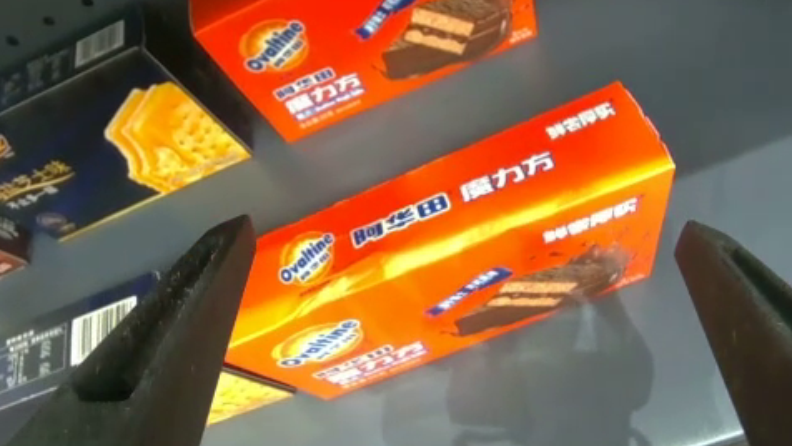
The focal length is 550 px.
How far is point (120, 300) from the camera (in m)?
0.21
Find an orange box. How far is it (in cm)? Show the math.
Pixel: (328, 35)
Edges: (208, 51), (498, 51)
Apparent span = 498 - 208 = 290 px
True span: about 17.1 cm
Depth = focal length * true span / apparent span = 550 * 17.1 / 290 = 32.4 cm
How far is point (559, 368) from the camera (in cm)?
26.1
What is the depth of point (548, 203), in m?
0.18
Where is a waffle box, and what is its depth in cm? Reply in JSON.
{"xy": [77, 137], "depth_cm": 31.4}
